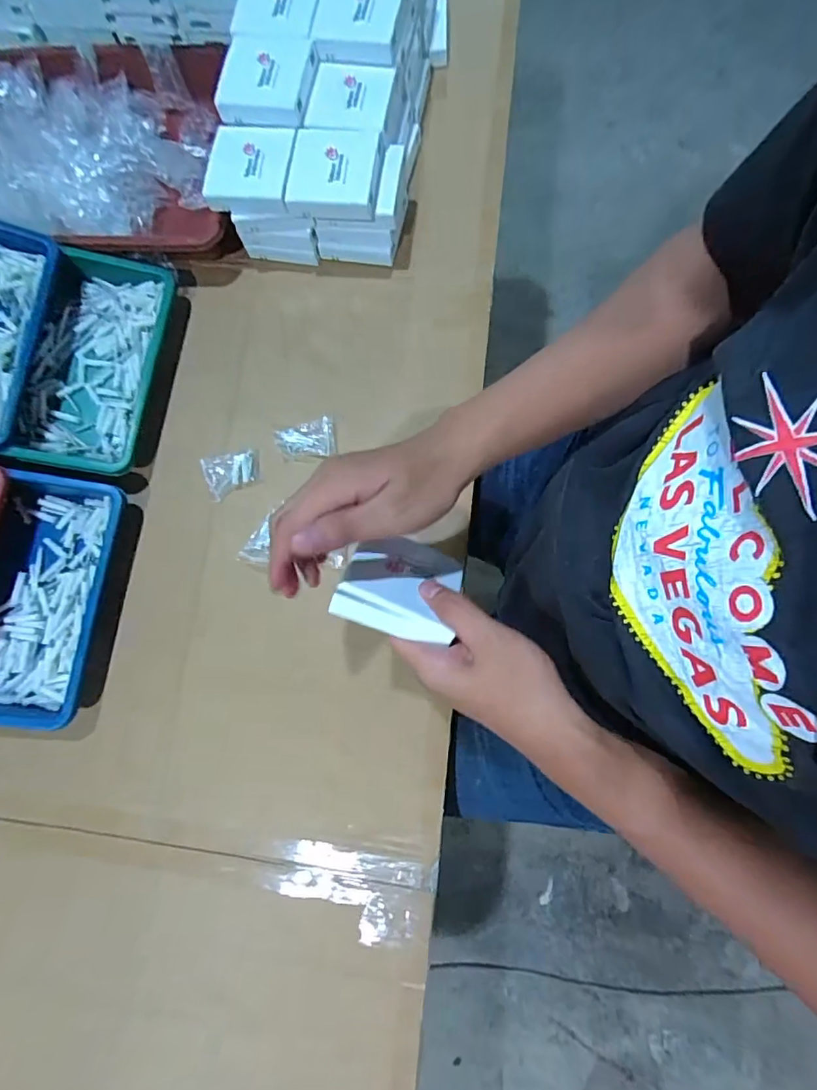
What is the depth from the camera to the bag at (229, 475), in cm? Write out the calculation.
Edge pixels: (204, 479), (259, 469)
Real size parallel to the image plane ≈ 5.8 cm
Size in the image = √((259 - 204)² + (479 - 469)²) = 56 px
Focal length ≈ 500 px
Depth = focal length × real size / size in the image = 500 × 5.8 / 56 = 51.8 cm
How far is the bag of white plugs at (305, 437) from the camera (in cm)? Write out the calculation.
Edge pixels: (276, 446), (334, 428)
Real size parallel to the image plane ≈ 6.4 cm
Size in the image = √((334 - 276)² + (446 - 428)²) = 61 px
Depth = focal length × real size / size in the image = 500 × 6.4 / 61 = 52.5 cm
